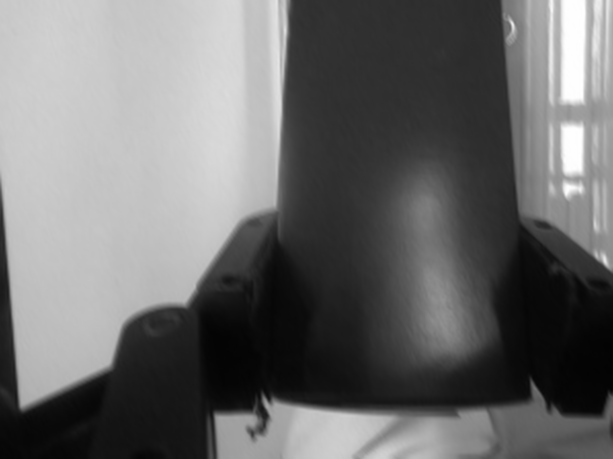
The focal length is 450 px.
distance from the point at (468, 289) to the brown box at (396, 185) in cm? About 2.5cm.
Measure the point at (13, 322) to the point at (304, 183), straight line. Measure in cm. About 22.4cm.
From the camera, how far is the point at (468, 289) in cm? About 8.6cm.
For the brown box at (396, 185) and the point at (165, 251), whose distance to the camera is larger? The point at (165, 251).
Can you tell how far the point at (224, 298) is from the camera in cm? About 7.3cm.
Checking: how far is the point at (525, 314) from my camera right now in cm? About 8.4cm.
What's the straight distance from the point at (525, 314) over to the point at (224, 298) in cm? About 5.7cm.
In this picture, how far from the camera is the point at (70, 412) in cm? About 6.7cm.
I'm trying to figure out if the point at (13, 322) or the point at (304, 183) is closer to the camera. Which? The point at (304, 183).
